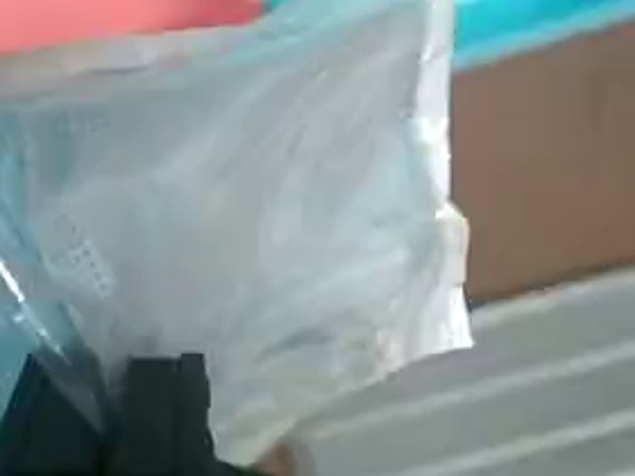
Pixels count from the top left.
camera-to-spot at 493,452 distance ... 559mm
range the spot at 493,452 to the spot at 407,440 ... 52mm
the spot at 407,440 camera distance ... 549mm
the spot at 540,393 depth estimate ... 551mm
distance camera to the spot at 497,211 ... 513mm
